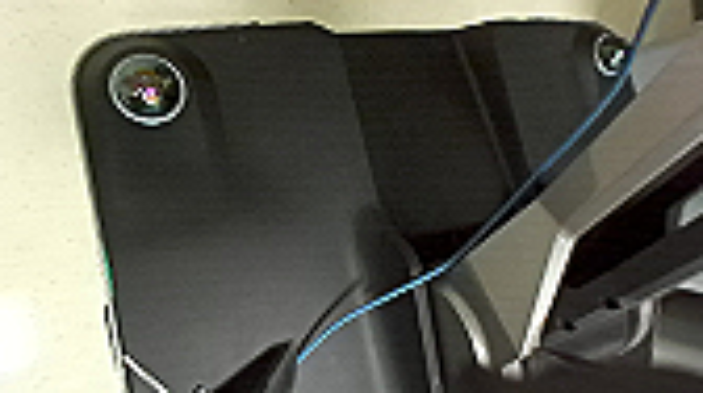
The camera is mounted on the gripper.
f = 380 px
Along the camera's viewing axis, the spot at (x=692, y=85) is 17.3 cm out.
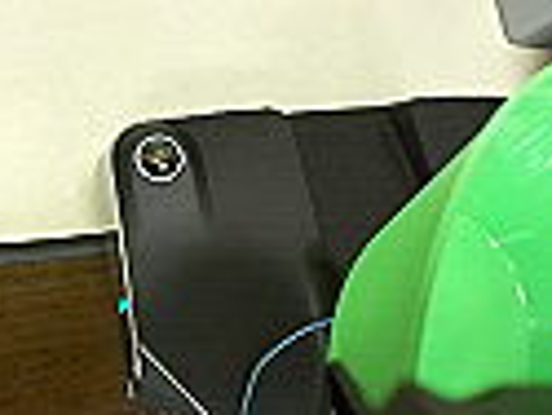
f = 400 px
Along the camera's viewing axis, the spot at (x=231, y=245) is 45.6 cm out.
